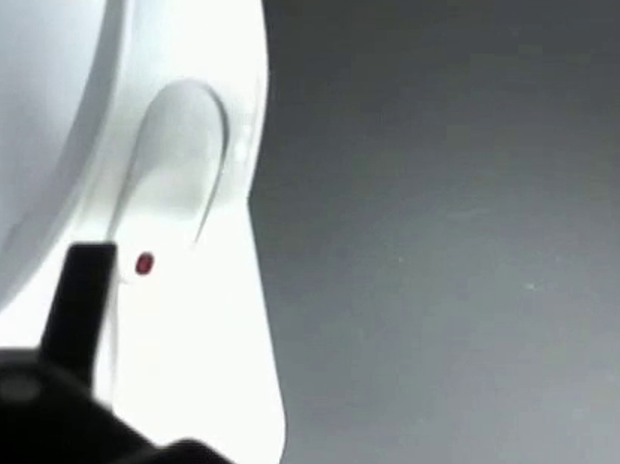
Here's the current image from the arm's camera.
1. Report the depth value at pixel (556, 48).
roughly 426 mm
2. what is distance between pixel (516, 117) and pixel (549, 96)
roughly 15 mm
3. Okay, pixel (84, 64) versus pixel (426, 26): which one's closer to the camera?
pixel (84, 64)
